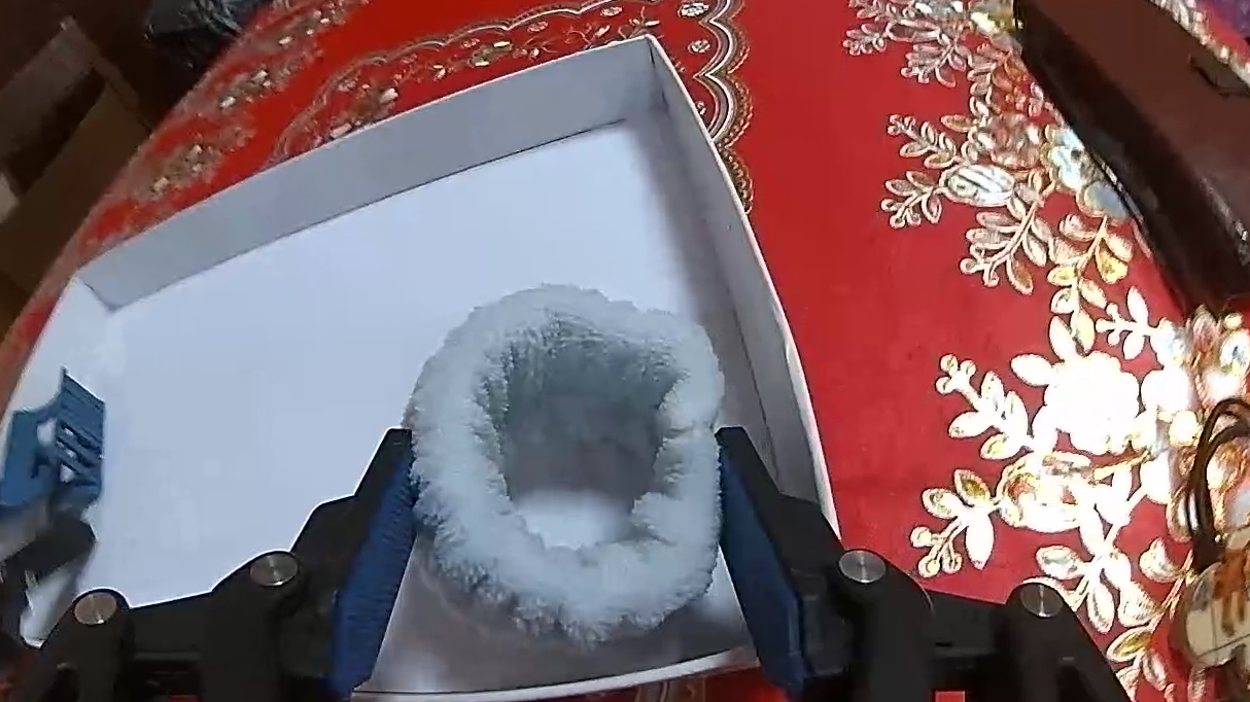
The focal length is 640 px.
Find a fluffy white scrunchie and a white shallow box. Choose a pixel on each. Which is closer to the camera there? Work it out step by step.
Fluffy white scrunchie: at (558, 387), depth ~ 14.2 cm
White shallow box: at (254, 341), depth ~ 23.8 cm
Depths: 14.2 < 23.8
Closer: fluffy white scrunchie
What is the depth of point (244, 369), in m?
0.228
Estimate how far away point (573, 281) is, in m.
0.200
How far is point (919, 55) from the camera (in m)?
0.221
